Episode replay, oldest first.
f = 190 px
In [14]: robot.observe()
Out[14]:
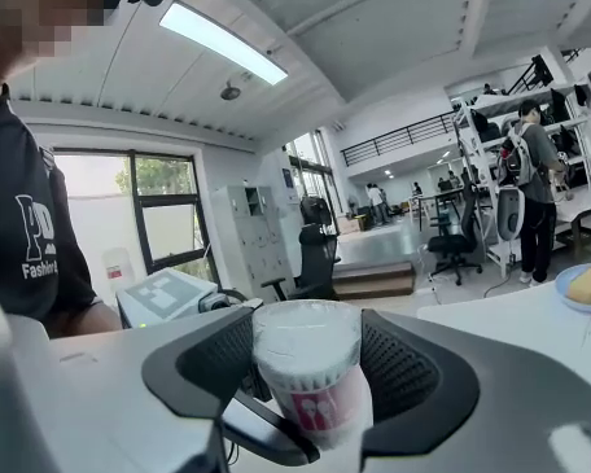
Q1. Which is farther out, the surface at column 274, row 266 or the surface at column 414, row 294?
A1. The surface at column 274, row 266.

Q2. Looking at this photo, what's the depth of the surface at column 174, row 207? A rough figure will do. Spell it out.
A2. Two hundred fifty-five centimetres.

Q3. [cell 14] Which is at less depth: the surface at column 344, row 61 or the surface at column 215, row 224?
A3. The surface at column 344, row 61.

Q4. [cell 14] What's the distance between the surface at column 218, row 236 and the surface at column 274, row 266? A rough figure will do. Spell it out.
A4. Ninety-two centimetres.

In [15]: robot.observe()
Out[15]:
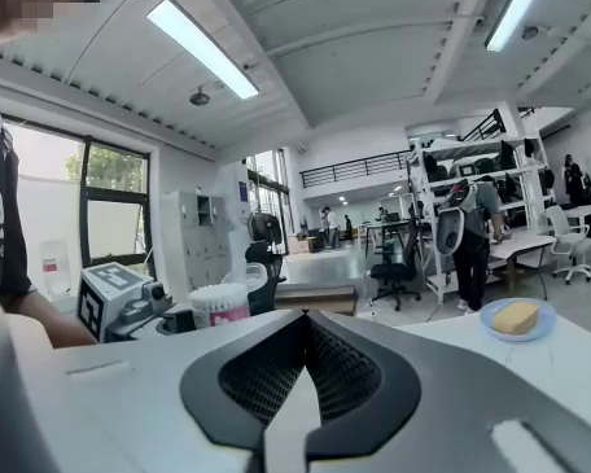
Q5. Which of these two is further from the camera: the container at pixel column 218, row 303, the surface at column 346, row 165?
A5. The surface at column 346, row 165.

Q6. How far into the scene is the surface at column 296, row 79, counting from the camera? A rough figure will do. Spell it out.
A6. One hundred eighty-six centimetres.

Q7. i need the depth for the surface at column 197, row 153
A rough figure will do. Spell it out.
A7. Two hundred ninety-nine centimetres.

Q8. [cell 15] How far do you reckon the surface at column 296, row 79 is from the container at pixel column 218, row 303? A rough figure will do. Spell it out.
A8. Two hundred fifty-two centimetres.

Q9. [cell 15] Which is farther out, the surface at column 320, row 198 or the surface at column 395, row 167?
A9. The surface at column 320, row 198.

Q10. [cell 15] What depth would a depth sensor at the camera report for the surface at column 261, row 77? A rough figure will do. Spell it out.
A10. One hundred seventy-six centimetres.

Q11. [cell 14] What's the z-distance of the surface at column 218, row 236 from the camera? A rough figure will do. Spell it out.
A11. Two hundred seventy-two centimetres.

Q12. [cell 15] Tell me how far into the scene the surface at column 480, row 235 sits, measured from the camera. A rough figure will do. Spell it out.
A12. One hundred forty-two centimetres.

